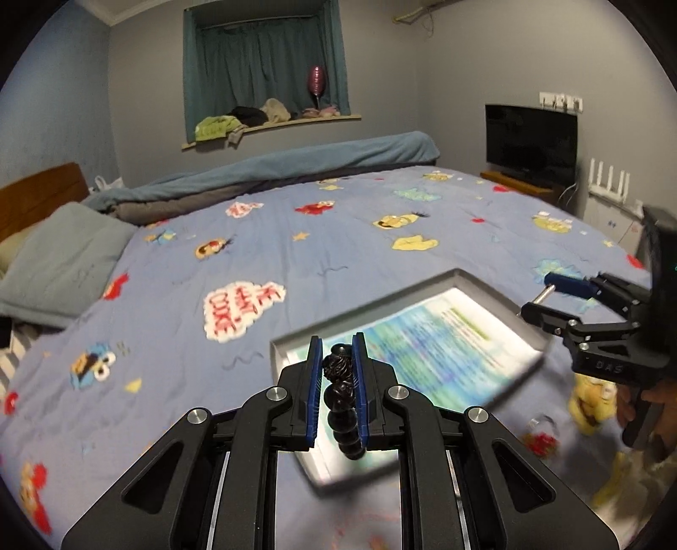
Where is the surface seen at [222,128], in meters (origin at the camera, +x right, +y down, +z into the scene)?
(-0.943, -1.229, 1.716)

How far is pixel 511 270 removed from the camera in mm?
404

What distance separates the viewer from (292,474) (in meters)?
0.189

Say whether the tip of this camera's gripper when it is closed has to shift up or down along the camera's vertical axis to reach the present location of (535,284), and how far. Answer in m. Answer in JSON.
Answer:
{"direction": "up", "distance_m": 0.026}

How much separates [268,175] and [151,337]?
90.9cm

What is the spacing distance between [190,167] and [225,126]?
461mm

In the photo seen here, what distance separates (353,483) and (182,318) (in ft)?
1.241

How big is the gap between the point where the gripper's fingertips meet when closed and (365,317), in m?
0.216

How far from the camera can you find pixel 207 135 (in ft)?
5.561

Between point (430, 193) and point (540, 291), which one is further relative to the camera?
point (430, 193)

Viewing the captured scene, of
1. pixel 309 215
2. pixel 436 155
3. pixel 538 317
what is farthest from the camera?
pixel 436 155

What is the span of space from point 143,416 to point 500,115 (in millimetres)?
2068

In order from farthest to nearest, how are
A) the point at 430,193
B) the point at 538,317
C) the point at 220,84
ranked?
1. the point at 220,84
2. the point at 430,193
3. the point at 538,317

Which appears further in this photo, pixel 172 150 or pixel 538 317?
pixel 172 150

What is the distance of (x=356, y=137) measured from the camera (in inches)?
86.14

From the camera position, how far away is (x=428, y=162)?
122.0 centimetres

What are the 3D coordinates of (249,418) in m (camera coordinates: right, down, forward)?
(-0.025, 0.039, 0.063)

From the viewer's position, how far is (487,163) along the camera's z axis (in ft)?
5.192

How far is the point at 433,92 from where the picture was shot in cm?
183.2

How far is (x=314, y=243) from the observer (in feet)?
1.925

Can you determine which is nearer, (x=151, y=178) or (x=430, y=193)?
(x=430, y=193)

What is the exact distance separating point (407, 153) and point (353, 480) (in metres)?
1.336

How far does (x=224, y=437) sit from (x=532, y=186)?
67.15 inches

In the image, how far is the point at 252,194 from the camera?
1.060 metres

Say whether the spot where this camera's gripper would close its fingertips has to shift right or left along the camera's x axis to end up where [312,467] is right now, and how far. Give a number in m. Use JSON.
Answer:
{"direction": "left", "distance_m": 0.023}

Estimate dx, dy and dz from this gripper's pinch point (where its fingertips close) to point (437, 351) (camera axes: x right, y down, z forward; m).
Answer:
(0.120, 0.052, 0.162)

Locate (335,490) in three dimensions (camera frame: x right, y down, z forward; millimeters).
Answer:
(-3, 183, 172)
